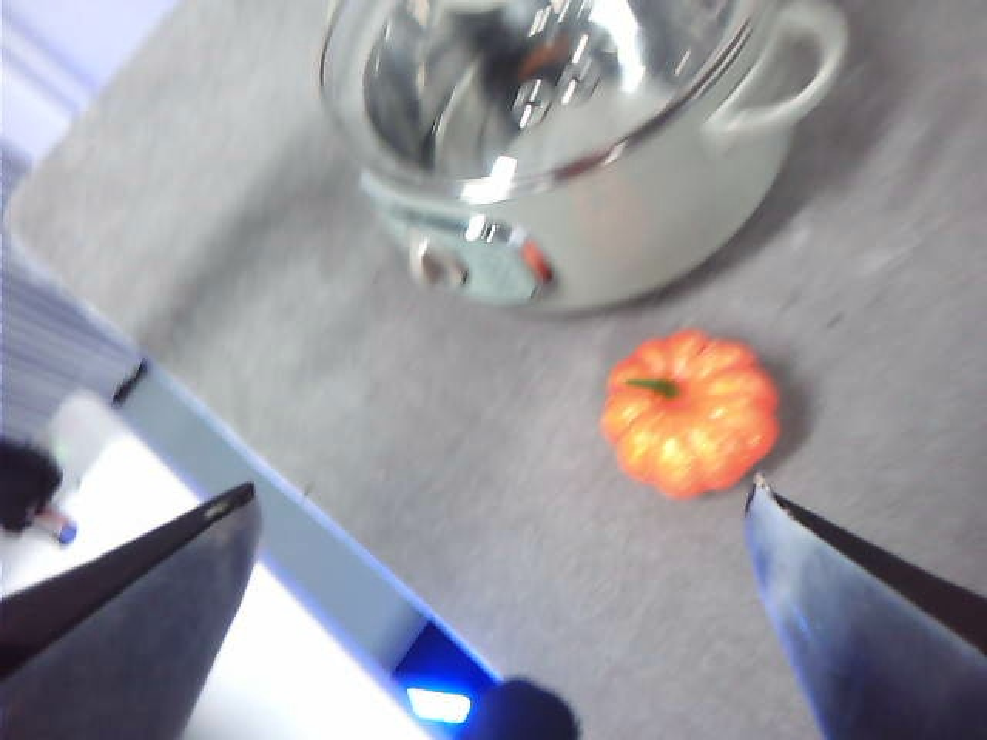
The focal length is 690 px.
Which side should I shove the orange pumpkin from, left or right, so it slides out of the frame across the more distant side edge?
Right
After a pan to centre the orange pumpkin that stops halfway, on which side of centre does the orange pumpkin remain, right or left?
Right
With image rows numbered from the top starting at zero, is the row number of the orange pumpkin smaller than that of the lid?
No
